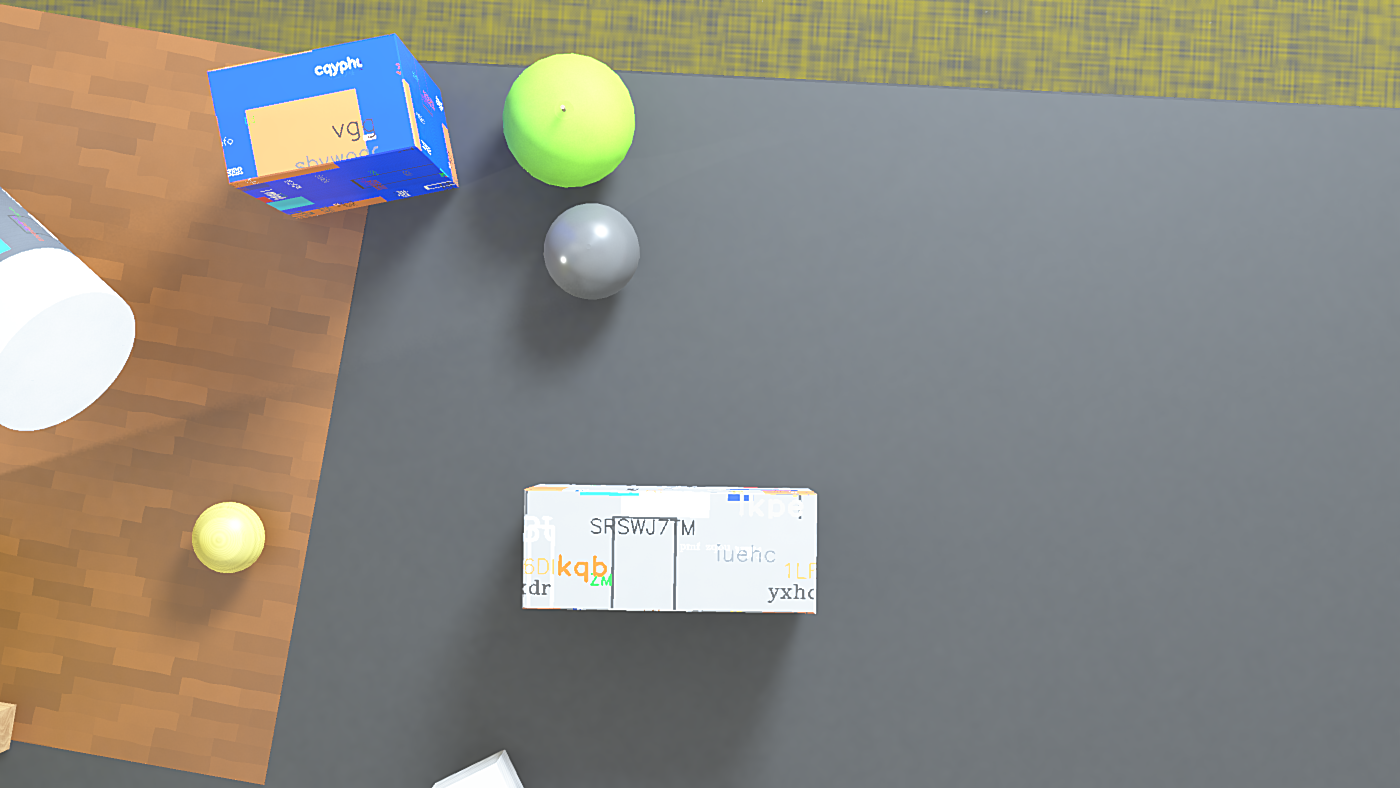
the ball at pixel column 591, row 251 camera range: 106.0 cm
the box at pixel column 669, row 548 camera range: 101.7 cm
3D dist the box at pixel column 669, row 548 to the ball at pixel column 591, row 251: 18.2 cm
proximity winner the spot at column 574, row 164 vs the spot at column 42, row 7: The spot at column 574, row 164
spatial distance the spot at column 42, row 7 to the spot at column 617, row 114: 106.7 cm
